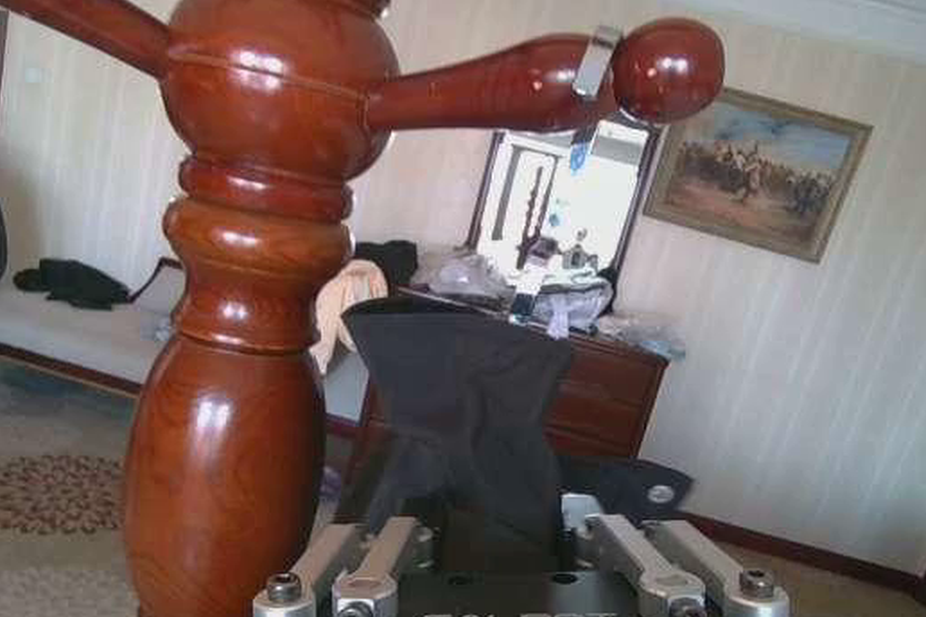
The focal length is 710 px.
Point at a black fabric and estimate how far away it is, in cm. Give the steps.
Pixel: (70, 282)
Opposite edges: (26, 269), (127, 298)
Size in pixels = sqrt((127 - 26)**2 + (298 - 269)**2) = 105 px
True size ~ 48.1 cm
Distance from the camera = focal length * true size / size in pixels = 710 * 48.1 / 105 = 325.2 cm
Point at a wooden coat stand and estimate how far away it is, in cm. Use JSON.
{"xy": [273, 67], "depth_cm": 23.0}
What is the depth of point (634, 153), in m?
3.129
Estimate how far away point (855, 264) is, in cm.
316.6
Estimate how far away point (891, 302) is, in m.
3.181
